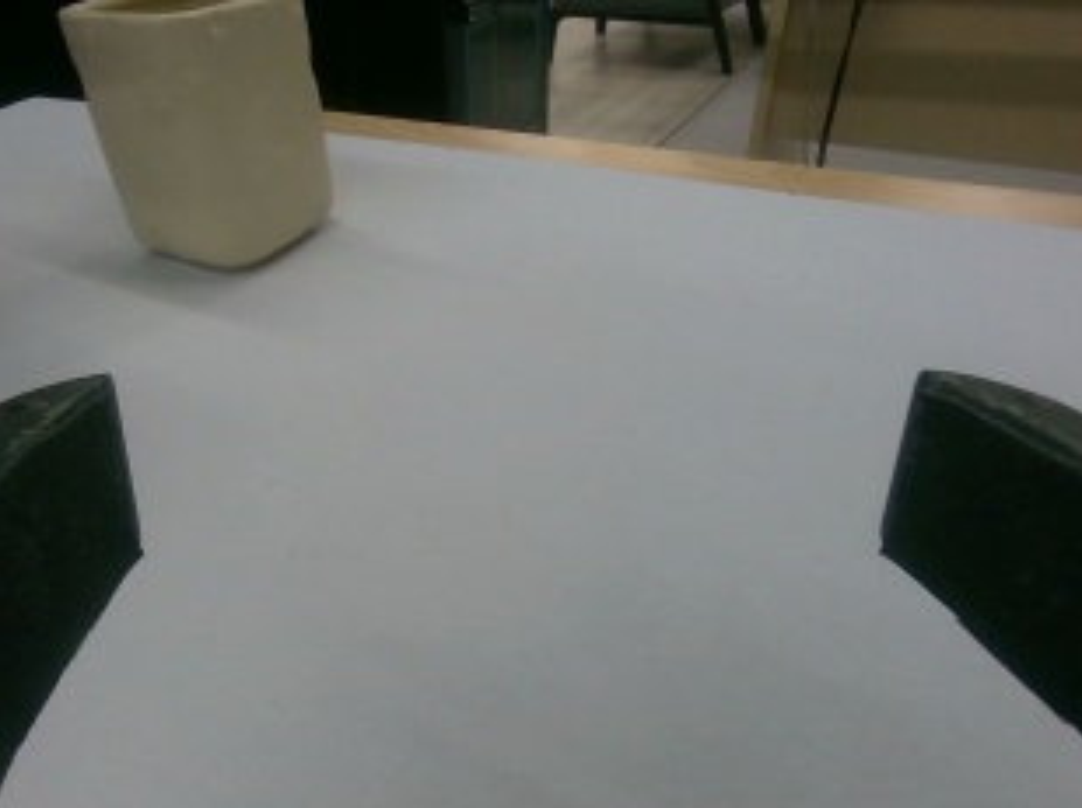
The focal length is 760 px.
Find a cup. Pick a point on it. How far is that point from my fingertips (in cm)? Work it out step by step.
Where the fingertips would meet: at (514, 463), depth ≈ 11.2 cm
Cup: at (194, 64), depth ≈ 29.0 cm
Forward = object depth - fingertip depth = 29.0 - 11.2 = 17.8 cm
Right of the fingertips ≈ -10.8 cm
Down from the fingertips ≈ -14.3 cm
Straight-line distance = sqrt(forward^2 + right^2 + down^2) = sqrt(17.8^2 + (-10.8)^2 + (-14.3)^2) = 25.3 cm
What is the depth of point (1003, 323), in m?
0.277
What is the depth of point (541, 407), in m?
0.257
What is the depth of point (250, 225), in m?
0.336
